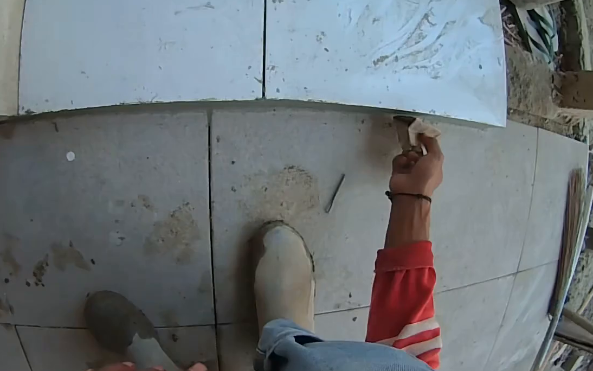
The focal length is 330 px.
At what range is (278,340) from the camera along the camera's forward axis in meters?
0.335

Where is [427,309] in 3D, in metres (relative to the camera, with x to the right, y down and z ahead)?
(0.177, 0.160, 0.398)

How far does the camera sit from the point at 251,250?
0.526 metres

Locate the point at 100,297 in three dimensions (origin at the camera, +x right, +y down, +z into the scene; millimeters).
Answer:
(-309, 173, 441)

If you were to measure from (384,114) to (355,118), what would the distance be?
0.192 feet

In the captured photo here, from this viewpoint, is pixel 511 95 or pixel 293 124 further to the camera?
pixel 511 95

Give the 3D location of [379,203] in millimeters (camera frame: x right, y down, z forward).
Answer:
(149, 30, 584)

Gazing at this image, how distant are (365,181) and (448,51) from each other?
0.946ft

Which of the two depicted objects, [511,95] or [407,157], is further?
[511,95]

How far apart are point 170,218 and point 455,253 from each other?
1.916 ft

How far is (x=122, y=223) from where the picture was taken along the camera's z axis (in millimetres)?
464

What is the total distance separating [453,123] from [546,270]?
27.09 inches

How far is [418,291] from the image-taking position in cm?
40.3

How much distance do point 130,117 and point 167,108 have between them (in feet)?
0.186

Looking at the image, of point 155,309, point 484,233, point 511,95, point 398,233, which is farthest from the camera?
point 484,233

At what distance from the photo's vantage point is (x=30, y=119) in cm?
40.0

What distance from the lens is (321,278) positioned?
1.879 feet

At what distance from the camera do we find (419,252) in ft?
1.416

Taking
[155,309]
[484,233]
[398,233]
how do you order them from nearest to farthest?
[398,233], [155,309], [484,233]

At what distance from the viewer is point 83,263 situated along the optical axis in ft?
1.471

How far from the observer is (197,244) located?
0.503 m

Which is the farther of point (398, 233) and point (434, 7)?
point (434, 7)

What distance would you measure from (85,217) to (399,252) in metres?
0.472
